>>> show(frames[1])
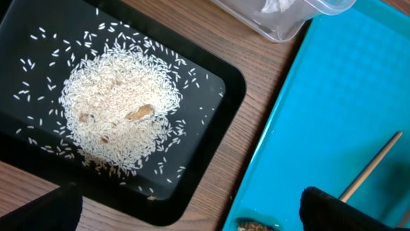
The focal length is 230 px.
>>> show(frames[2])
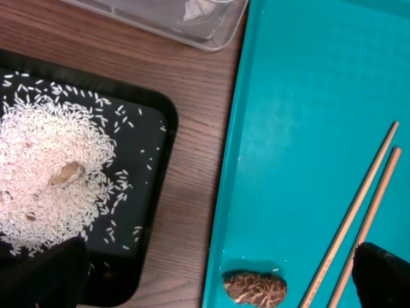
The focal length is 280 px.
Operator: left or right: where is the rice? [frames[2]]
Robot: left
